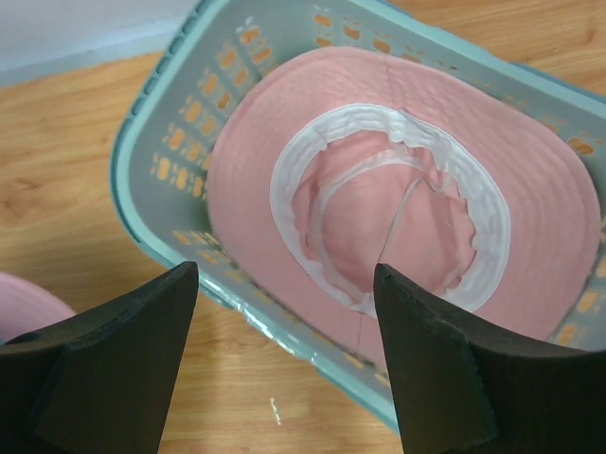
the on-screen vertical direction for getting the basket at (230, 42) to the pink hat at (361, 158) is down
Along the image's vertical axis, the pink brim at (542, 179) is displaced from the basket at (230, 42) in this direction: down.
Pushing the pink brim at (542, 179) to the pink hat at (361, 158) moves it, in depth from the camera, farther
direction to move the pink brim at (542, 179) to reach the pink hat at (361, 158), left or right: left
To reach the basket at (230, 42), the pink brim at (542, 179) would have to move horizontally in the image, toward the left.
